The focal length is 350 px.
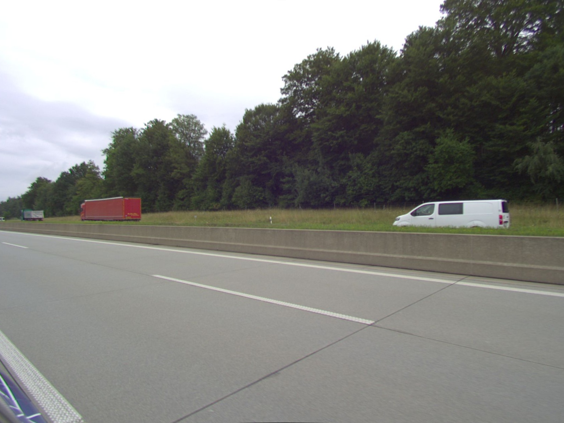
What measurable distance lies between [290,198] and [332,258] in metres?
45.6

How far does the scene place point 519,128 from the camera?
31.9m

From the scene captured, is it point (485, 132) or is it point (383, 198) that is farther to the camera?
point (383, 198)

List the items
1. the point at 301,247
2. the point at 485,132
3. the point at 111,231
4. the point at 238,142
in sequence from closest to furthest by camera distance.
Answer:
1. the point at 301,247
2. the point at 111,231
3. the point at 485,132
4. the point at 238,142

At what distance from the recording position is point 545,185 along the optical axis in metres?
32.3

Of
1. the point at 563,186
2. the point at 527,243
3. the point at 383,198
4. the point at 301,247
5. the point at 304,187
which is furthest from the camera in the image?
the point at 304,187

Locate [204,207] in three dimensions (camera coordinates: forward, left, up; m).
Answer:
(76.09, 16.80, 0.75)

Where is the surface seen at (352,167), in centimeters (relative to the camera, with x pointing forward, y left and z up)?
(4705, -943, 571)

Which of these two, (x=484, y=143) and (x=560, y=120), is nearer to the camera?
(x=560, y=120)

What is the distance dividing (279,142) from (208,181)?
2135 centimetres

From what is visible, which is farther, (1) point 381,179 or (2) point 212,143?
(2) point 212,143

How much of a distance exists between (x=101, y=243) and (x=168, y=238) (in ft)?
16.6

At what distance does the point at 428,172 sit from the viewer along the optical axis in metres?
40.2

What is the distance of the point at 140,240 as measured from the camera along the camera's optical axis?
65.0ft

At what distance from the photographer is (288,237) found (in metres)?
12.4

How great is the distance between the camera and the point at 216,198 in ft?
237

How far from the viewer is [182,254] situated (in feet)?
45.2

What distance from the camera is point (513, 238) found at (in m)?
7.91

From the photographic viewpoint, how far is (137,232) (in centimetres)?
2027

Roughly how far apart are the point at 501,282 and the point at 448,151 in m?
32.2

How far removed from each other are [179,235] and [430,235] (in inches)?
474

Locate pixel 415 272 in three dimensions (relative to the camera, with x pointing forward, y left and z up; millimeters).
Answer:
(8715, -3316, -1477)

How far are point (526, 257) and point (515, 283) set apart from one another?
84 centimetres
